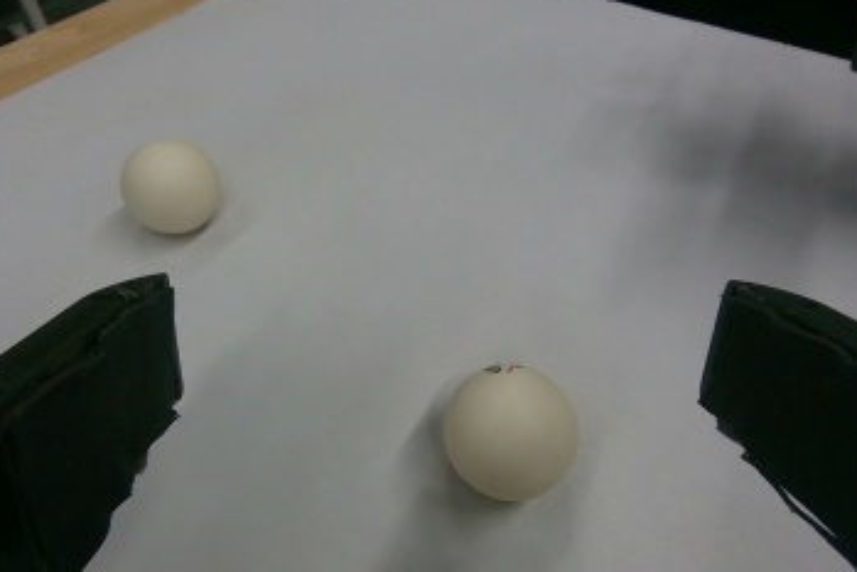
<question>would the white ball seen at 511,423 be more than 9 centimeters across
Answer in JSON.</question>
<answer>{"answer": false}</answer>
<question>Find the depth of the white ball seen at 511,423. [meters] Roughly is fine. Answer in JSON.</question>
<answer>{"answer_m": 0.15}</answer>
